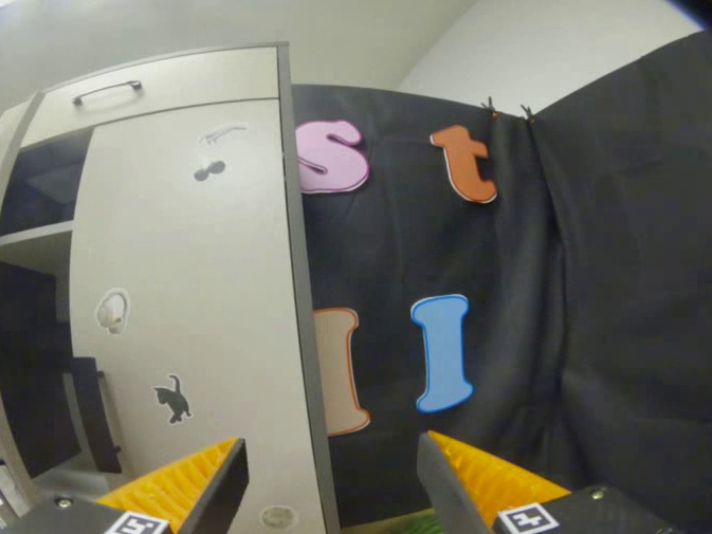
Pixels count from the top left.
Prompt: From the camera's point of view, is pixel (198, 250) more than 200 mm away? Answer yes or no.
Response: yes

Prompt: How do pixel (331, 276) and pixel (453, 124) compare, which is closer to the camera?
Response: pixel (331, 276)

Prompt: Please identify which of pixel (535, 220) and pixel (601, 282) is nearest the camera.
Response: pixel (601, 282)

Prompt: Could you estimate how far pixel (384, 140) is from the camera, in millimeters? Digits only.
Response: 828

Prompt: Calculate the distance from pixel (198, 250) to pixel (535, 220). (Unit: millimeters) Digits only.
Response: 884

